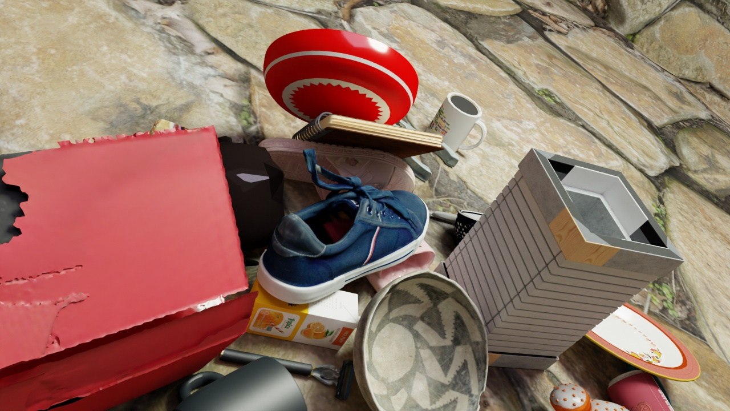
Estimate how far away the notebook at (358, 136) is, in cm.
75.3
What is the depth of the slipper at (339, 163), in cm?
74.3
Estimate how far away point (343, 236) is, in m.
0.564
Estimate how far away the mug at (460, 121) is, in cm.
101.0
